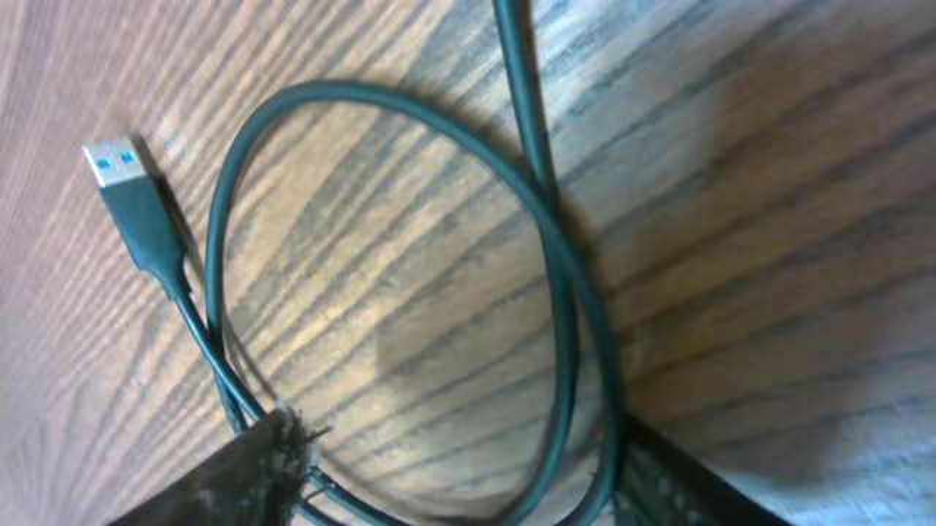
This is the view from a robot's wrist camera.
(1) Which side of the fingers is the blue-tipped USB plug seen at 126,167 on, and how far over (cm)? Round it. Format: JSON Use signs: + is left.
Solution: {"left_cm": 10}
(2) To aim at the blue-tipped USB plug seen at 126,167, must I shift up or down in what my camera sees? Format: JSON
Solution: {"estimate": "up"}
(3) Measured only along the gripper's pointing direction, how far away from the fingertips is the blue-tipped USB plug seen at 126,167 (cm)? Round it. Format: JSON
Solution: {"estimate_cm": 7}
